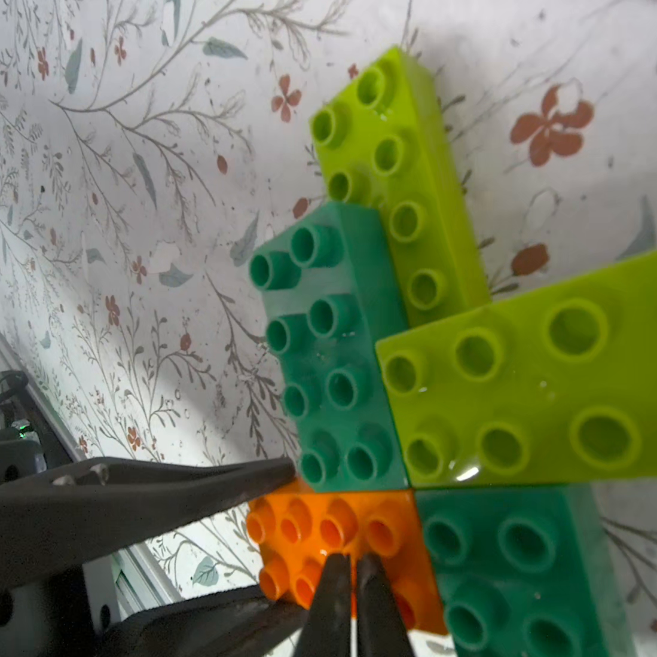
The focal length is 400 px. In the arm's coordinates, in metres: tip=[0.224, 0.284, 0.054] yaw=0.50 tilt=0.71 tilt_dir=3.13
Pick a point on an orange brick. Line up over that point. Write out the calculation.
Orange brick: pixel (305, 526)
Going straight down, the gripper lands at: (439, 503)
Error right in the picture ≈ -0.020 m
Error up in the picture ≈ 0.004 m
Picture right, in the arm's axes = (cos(yaw), sin(yaw)) = (cos(0.50), sin(0.50)) = (0.878, 0.479)
Picture up, in the arm's axes = (-sin(yaw), cos(yaw)) = (-0.479, 0.878)
Move = error right × picture right + error up × picture up = -0.020 × (0.878, 0.479) + 0.004 × (-0.479, 0.878) = (-0.019, -0.006) m
New position = tip + move = (0.224, 0.284) + (-0.019, -0.006) = (0.205, 0.278) m
Distance to move = √((-0.019)² + (-0.006)²) = 0.01992 m
Lined up to begin with (within 0.02 m)? 0.01992 < 0.02, so yes
